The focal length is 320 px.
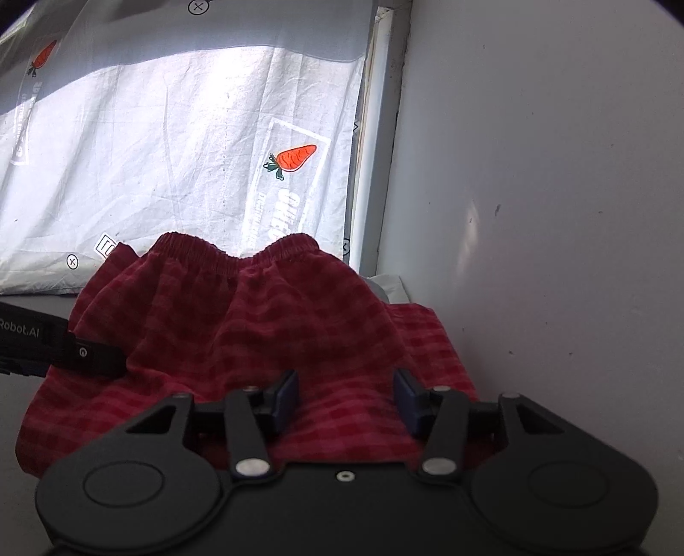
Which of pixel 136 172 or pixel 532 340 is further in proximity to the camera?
pixel 136 172

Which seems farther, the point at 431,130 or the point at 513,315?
the point at 431,130

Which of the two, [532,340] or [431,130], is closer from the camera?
[532,340]

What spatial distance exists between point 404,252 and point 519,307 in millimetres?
215

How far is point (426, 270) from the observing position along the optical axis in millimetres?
319

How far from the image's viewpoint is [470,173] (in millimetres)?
226

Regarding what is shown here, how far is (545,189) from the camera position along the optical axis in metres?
0.15

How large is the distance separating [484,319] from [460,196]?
105mm

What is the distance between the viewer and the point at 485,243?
21.3 cm

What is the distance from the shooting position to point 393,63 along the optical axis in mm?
338

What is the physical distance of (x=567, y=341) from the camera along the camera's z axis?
0.14 metres

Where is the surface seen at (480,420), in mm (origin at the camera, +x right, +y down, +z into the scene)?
(39, 37, 85)

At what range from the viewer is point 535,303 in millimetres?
161

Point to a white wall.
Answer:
(556, 171)

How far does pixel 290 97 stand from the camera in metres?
0.34

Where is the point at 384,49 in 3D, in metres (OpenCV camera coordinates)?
(0.047, -0.325, 0.323)

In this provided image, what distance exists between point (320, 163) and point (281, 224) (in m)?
0.10

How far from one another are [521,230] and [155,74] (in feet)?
1.52
